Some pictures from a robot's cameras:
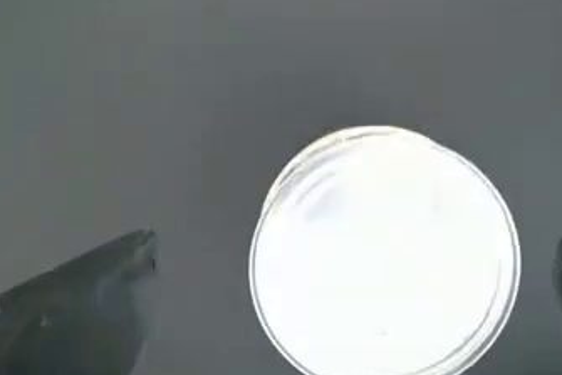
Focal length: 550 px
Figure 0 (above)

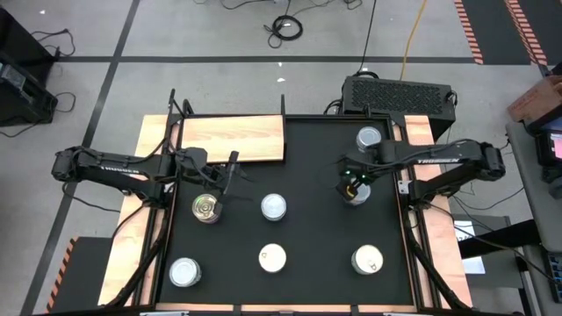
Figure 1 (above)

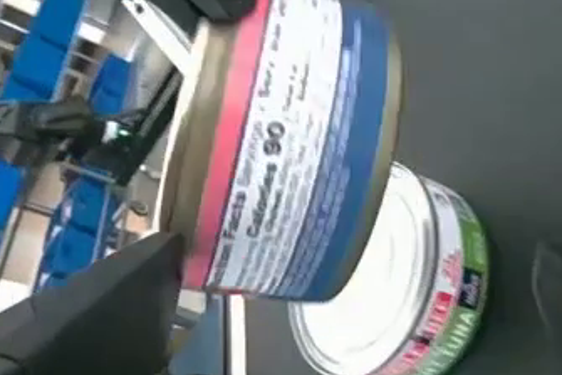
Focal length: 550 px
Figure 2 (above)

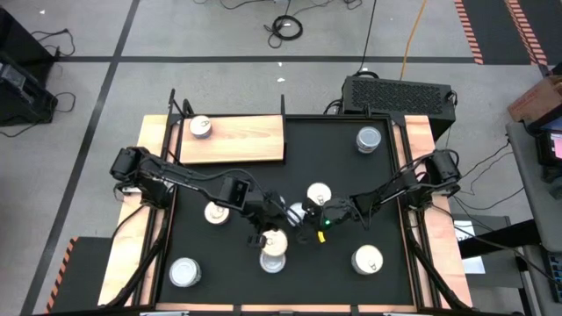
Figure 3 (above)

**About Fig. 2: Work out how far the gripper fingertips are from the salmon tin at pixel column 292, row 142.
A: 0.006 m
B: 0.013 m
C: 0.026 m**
C

